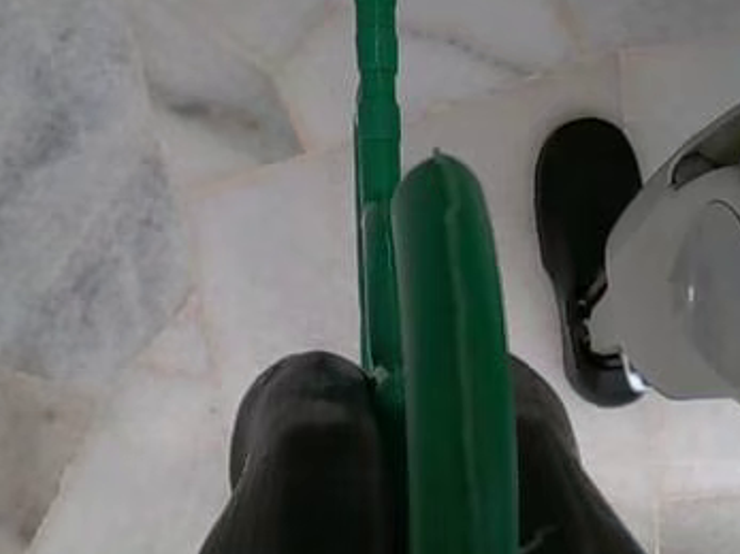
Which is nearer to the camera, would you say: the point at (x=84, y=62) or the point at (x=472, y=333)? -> the point at (x=472, y=333)
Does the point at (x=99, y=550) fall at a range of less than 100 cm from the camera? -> yes
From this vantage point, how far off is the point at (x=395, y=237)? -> 6.8 cm
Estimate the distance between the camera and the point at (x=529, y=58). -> 59.9 cm
